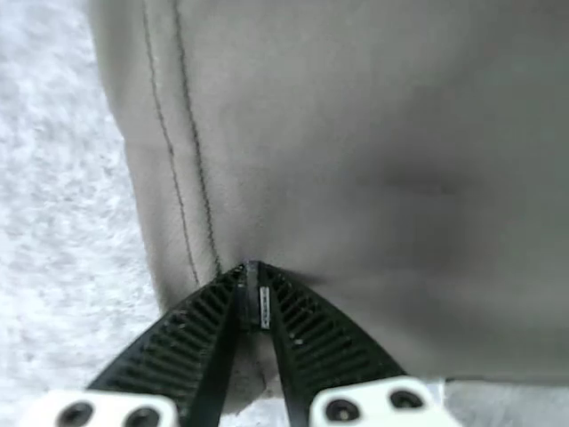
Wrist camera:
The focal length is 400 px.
Q1. Tell me how far into the scene pixel column 284, row 340 sits, measured from the camera.
Options: 9.2 centimeters | 15.1 centimeters
A1. 9.2 centimeters

Q2. Say the depth of pixel column 168, row 48.
Options: 5.2 centimeters | 2.9 centimeters | 9.2 centimeters
A2. 9.2 centimeters

Q3. Using depth, how far is pixel column 168, row 48 from pixel column 414, row 131?
Options: 9.4 centimeters | 6.3 centimeters
A3. 6.3 centimeters

Q4. I'd like the distance from the camera to pixel column 329, row 173.
Options: 11.0 centimeters | 17.7 centimeters
A4. 11.0 centimeters

Q5. Determine whether pixel column 516, row 211 is located at a distance greater than 18 centimeters from the camera.
Options: No | Yes
A5. No

Q6. For the log: distance between pixel column 86, row 133 and pixel column 516, row 211?
Options: 2.7 centimeters | 11.8 centimeters | 5.7 centimeters | 24.7 centimeters
A6. 11.8 centimeters

